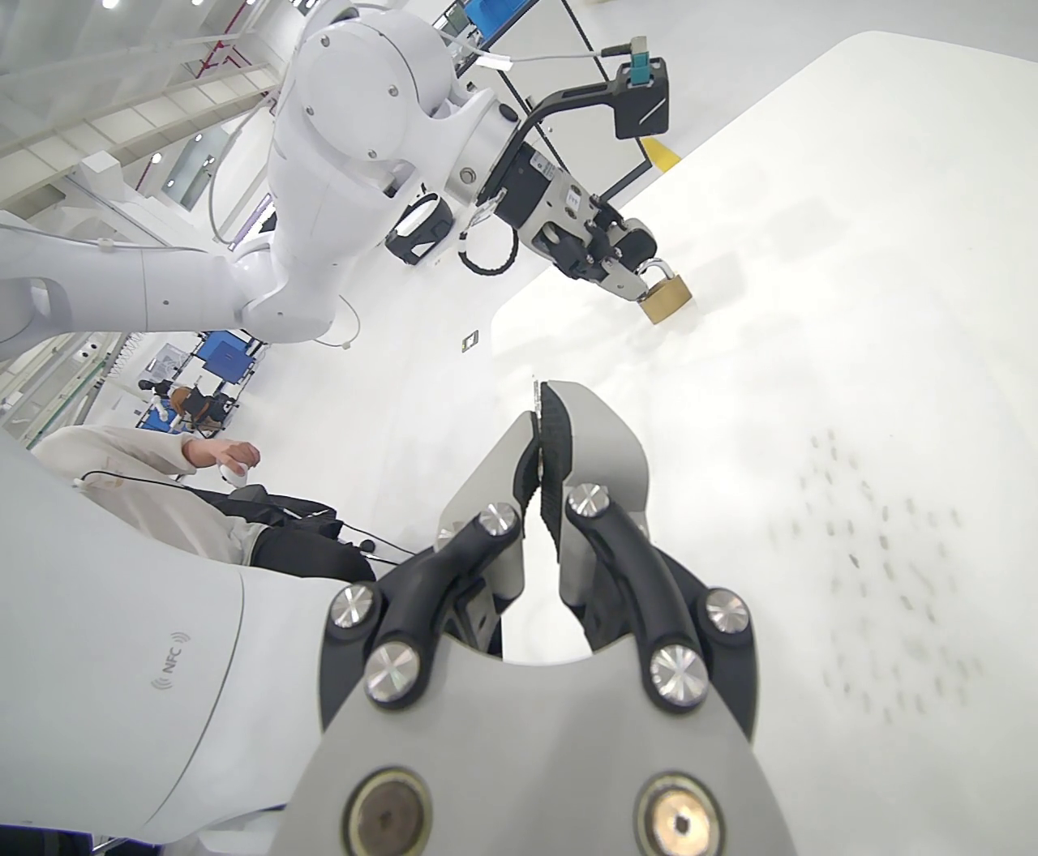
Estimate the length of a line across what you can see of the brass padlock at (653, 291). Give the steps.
Physical span ≈ 3.9 cm
Edge pixels: (639, 302), (675, 275)
Apparent span = √((675 - 639)² + (302 - 275)²) = 45 px
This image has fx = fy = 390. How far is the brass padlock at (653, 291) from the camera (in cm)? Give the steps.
Distance = focal length · physical span / apparent span = 390 · 3.9 / 45 = 33.8 cm
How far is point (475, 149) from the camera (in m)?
0.262
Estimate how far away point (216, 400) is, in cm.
404.2
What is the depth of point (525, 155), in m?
0.279
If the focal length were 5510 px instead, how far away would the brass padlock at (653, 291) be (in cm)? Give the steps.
Distance = focal length · physical span / apparent span = 5510 · 3.9 / 45 = 477.5 cm
